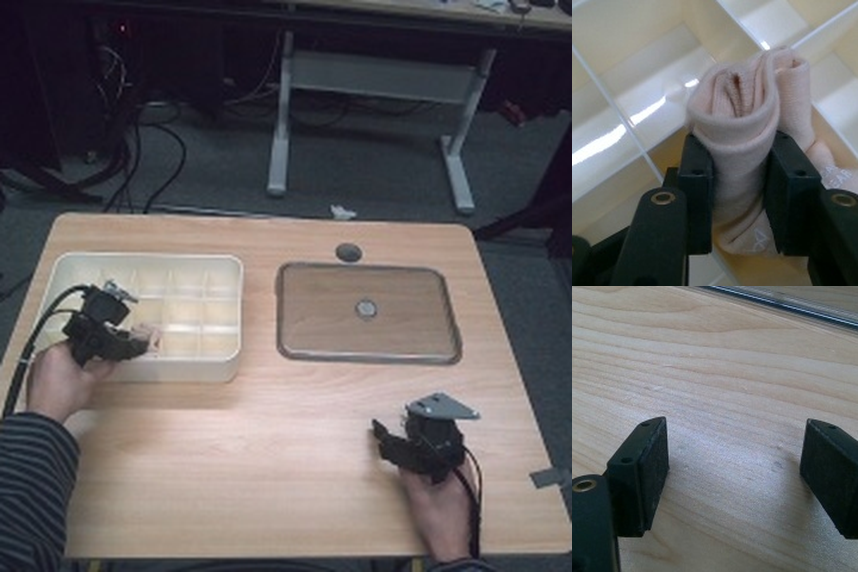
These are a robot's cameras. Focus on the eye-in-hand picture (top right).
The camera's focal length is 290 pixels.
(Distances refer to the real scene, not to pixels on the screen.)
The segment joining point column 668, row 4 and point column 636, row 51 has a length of 3.1 cm.
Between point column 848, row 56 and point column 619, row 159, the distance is 13.0 cm.
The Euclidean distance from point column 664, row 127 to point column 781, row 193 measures 8.2 cm.
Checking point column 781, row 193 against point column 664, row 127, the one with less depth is point column 781, row 193.
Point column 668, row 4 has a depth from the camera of 13.9 cm.
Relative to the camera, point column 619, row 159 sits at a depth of 14.3 cm.
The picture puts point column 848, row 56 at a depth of 15.4 cm.
